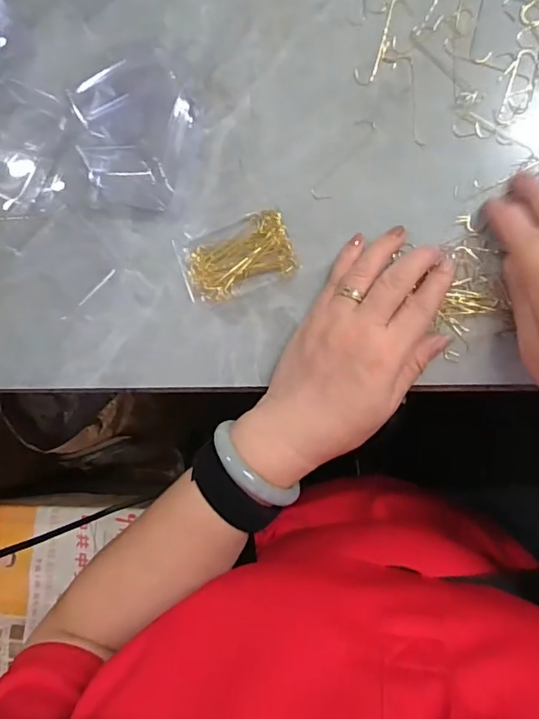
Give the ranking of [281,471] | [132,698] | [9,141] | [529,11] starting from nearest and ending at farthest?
[132,698] < [281,471] < [529,11] < [9,141]

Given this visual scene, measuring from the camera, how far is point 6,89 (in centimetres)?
38.3

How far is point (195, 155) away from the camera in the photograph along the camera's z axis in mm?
367

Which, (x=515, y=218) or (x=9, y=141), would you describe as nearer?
(x=515, y=218)

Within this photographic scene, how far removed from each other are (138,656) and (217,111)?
340mm

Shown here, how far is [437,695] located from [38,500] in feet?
2.020

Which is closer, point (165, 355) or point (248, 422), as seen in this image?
point (248, 422)

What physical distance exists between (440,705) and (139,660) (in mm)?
132

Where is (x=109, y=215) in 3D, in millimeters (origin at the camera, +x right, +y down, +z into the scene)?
(-118, -106, 378)

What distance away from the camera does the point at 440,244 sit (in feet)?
1.105

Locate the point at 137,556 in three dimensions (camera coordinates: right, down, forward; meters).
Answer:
(-0.084, 0.126, 0.328)

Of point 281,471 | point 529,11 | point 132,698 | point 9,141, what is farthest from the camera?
point 9,141

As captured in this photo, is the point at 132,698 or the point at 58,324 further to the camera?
the point at 58,324

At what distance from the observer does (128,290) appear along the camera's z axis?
375mm

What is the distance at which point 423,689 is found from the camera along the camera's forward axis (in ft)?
0.720

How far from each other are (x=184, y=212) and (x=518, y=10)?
0.258m

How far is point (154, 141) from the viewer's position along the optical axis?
0.370m

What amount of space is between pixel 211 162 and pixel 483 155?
18.5 centimetres

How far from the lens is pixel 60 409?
0.733 metres

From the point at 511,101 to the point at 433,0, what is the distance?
0.088 metres

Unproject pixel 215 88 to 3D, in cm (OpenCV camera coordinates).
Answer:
(-3.9, -19.4, 36.8)

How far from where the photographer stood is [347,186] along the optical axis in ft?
1.153

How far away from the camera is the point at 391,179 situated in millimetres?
347
